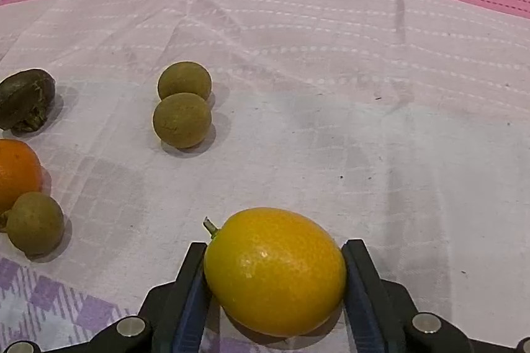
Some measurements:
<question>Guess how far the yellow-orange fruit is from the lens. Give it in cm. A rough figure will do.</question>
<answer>9</answer>
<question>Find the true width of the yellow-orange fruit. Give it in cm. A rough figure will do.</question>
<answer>4</answer>
